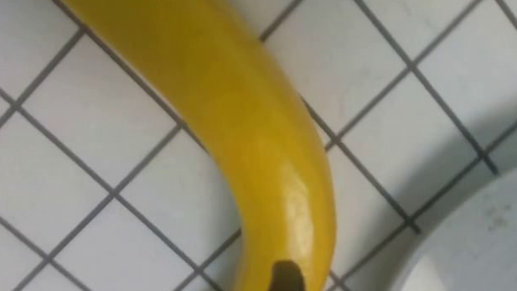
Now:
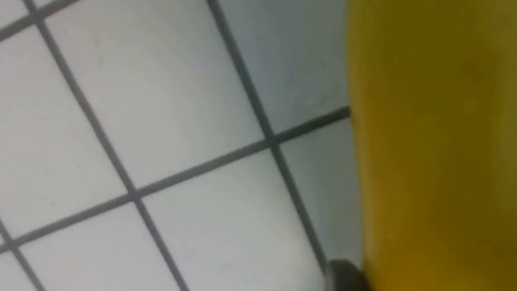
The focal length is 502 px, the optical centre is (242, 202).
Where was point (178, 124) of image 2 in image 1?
[9, 43]
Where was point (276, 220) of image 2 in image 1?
[106, 87]
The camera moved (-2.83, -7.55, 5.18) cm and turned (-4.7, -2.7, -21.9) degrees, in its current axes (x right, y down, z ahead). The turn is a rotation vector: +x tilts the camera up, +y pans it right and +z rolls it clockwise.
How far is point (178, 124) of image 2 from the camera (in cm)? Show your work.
In image 1: (9, 43)
Lens distortion: small
Corrected for the turn = (9, 43) rotated by (4.7, 2.7, 21.9) degrees = (113, -73)
Disparity in y = -73 − 124 = -197 px
Pixels from centre = -73 − 202 = -275 px
Depth = (focal length × move down − pixels from centre × move ahead) ÷ disparity = (502 × (-7.55) − (-275) × 5.18) ÷ (-197) = (-3790.1 − (-1424.5)) ÷ (-197) = -2365.6 ÷ (-197) = 12.0 cm
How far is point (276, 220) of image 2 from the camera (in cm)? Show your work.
In image 1: (106, 87)
Lens distortion: small
Corrected for the turn = (106, 87) rotated by (4.7, 2.7, 21.9) degrees = (189, 6)
Disparity in y = 6 − 220 = -214 px
Pixels from centre = 6 − 202 = -196 px
Depth = (focal length × move down − pixels from centre × move ahead) ÷ disparity = (502 × (-7.55) − (-196) × 5.18) ÷ (-214) = (-3790.1 − (-1015.28)) ÷ (-214) = -2774.82 ÷ (-214) = 13.0 cm
